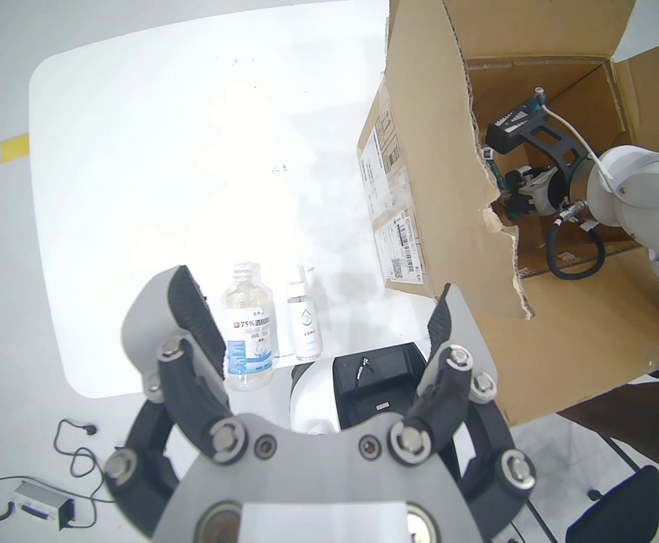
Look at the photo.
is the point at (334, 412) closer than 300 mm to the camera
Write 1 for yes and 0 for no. 0
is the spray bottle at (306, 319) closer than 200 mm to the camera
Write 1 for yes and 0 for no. 0
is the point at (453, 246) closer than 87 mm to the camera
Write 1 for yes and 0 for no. 0
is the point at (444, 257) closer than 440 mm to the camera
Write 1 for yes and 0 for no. 1
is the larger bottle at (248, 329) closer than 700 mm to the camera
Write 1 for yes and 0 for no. 1
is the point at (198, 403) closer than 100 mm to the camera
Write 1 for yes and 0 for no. 1
